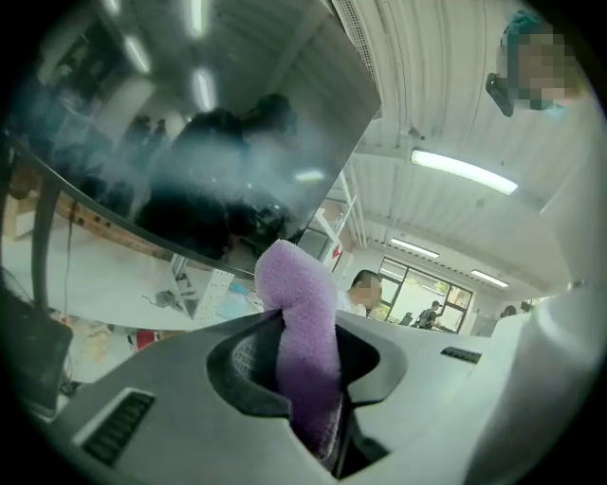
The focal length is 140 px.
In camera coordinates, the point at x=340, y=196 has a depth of 144 cm.
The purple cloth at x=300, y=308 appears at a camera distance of 8 cm.
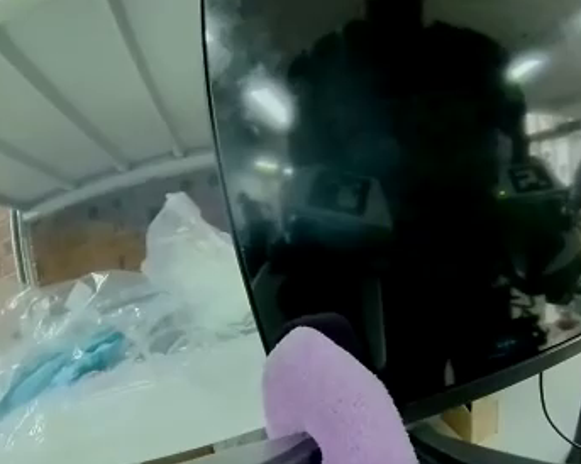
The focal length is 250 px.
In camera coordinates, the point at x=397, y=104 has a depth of 9 cm.
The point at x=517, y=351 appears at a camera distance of 9 cm.
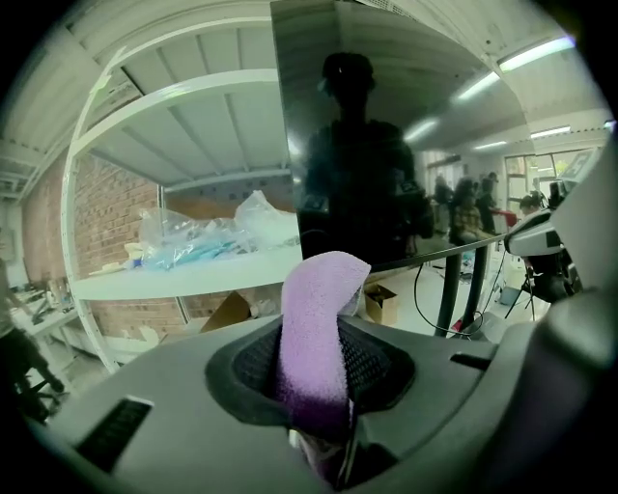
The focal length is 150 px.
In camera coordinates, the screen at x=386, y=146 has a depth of 17 cm.
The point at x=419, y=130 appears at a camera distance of 16 cm.
